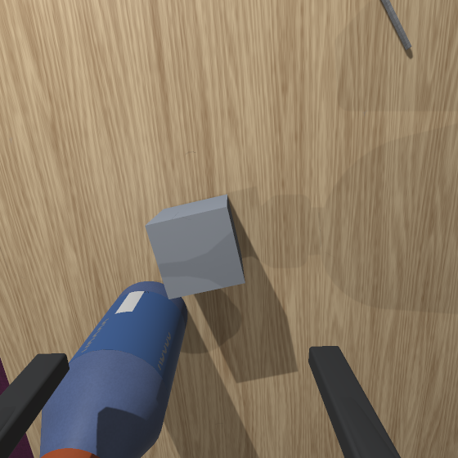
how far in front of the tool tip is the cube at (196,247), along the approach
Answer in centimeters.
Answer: 6.5 cm more.
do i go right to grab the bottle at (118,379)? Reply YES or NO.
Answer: NO
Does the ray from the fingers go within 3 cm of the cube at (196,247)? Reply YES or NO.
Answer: YES
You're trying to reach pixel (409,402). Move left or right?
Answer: Right.
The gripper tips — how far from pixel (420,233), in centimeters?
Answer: I'd put it at 18.2 cm.
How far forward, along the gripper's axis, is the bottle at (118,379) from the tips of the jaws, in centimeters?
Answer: Approximately 2.0 cm.
